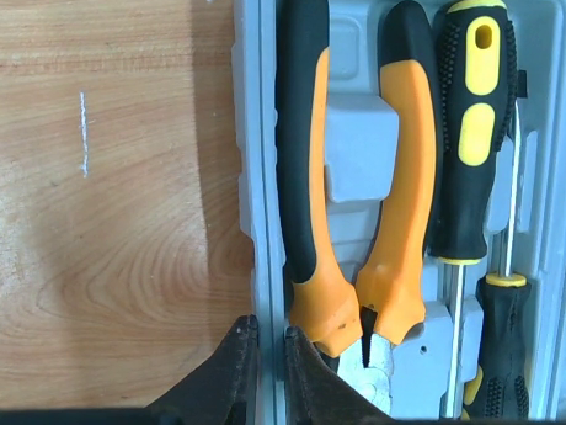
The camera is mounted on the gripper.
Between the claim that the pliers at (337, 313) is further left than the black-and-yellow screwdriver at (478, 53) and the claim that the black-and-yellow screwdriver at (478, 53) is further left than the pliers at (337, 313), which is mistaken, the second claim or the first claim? the second claim
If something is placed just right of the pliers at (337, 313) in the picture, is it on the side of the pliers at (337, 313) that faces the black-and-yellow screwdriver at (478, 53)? yes
